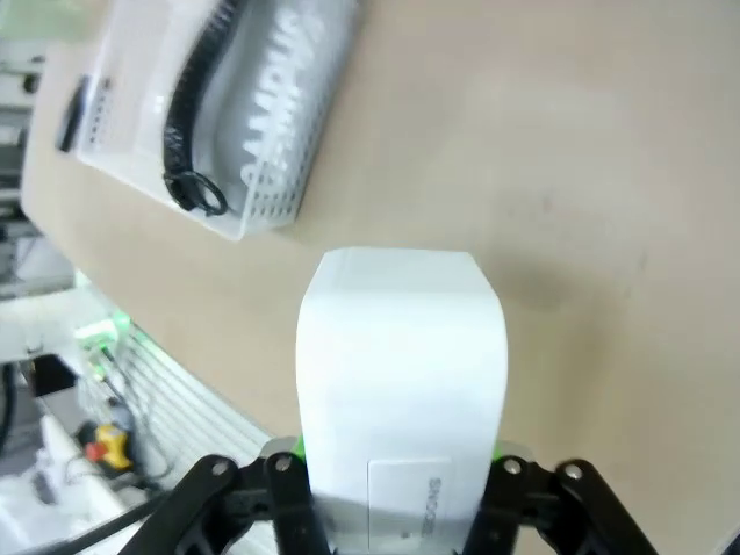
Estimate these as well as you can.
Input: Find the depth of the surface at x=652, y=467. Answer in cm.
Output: around 23.9 centimeters
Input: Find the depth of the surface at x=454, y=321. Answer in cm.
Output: around 8.2 centimeters
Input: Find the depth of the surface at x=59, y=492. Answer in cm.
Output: around 73.3 centimeters
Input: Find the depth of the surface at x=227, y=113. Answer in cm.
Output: around 28.6 centimeters
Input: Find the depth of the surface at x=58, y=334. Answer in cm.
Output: around 61.9 centimeters
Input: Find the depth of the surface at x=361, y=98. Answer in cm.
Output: around 30.5 centimeters
